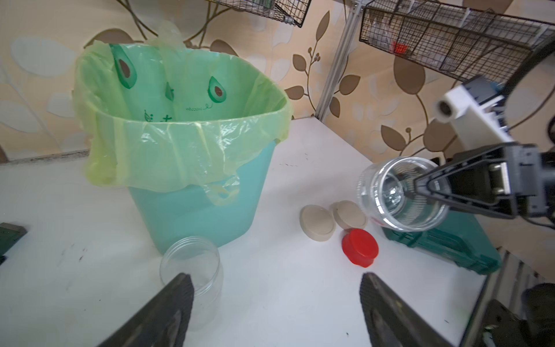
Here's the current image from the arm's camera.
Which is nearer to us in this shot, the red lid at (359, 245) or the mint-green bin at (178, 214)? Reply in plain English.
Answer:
Between the mint-green bin at (178, 214) and the red lid at (359, 245), the nearer to the camera turns out to be the mint-green bin.
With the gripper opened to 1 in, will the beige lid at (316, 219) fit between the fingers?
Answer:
No
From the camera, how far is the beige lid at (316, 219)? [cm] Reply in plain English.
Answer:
The camera sees the beige lid at (316, 219) at a depth of 43.9 cm.
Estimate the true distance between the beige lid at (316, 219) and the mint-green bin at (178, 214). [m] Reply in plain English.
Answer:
Straight-line distance, the beige lid at (316, 219) to the mint-green bin at (178, 214): 0.296 m.
